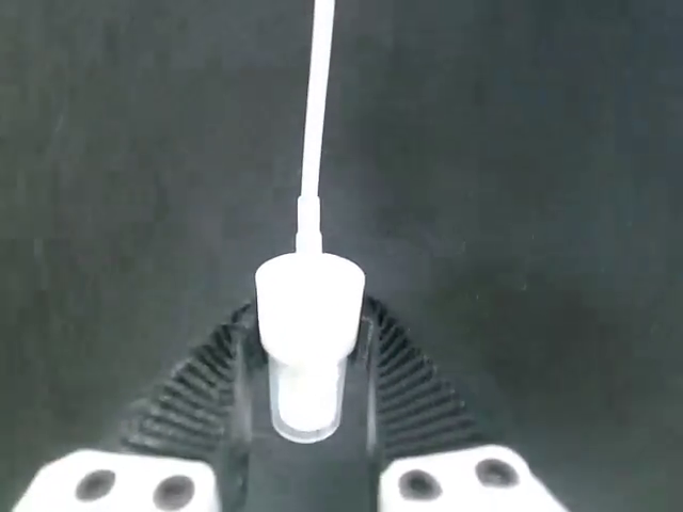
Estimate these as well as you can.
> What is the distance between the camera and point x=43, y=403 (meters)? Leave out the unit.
0.191
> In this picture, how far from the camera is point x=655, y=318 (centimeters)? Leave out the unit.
17.7
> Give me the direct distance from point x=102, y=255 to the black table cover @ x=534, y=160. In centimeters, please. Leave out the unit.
15.8
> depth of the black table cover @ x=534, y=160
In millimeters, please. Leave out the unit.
167
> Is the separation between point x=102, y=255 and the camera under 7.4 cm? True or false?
false
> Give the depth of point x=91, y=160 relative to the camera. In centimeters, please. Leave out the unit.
17.2
